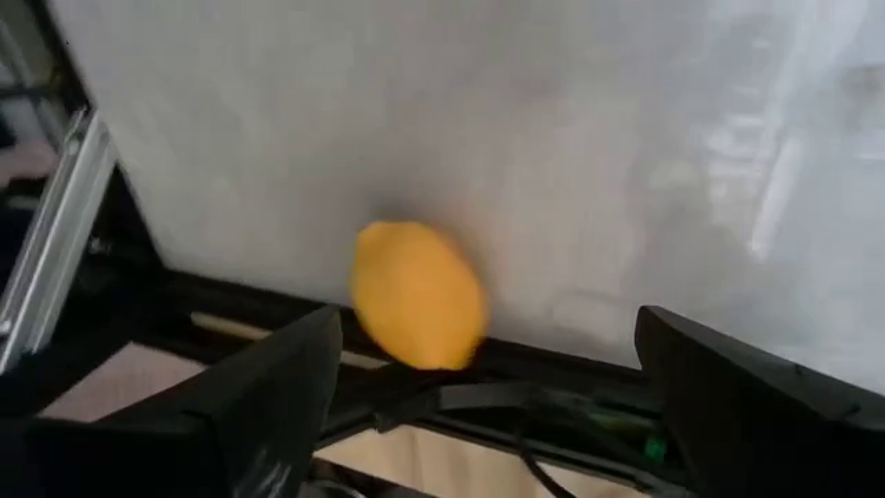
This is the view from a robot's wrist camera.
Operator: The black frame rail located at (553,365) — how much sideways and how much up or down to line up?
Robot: 4.5 centimetres right and 8.5 centimetres down should do it.
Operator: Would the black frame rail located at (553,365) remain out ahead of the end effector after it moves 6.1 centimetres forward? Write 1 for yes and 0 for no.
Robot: 1
